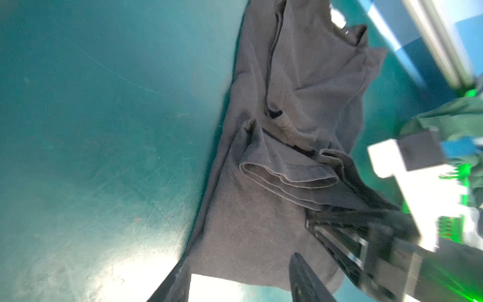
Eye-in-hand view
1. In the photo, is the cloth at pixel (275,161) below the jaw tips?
no
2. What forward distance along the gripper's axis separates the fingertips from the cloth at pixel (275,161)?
3.9 inches
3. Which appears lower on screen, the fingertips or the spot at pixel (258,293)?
the spot at pixel (258,293)
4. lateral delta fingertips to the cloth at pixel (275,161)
right: 1.7 inches
